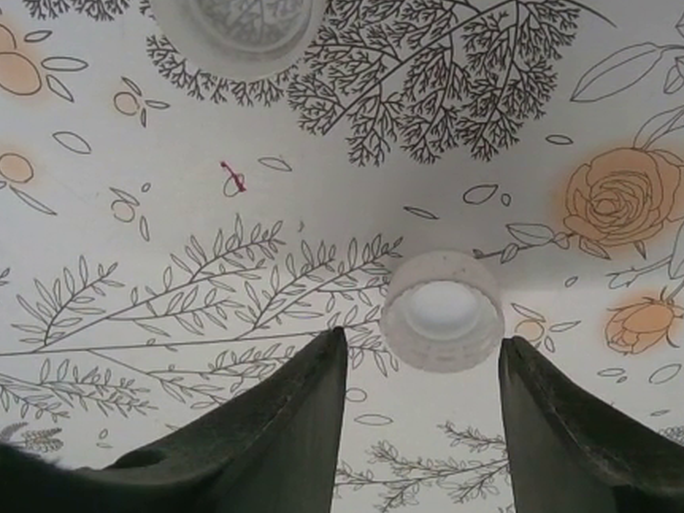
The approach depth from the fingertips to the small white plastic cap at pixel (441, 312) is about 0.3 in.
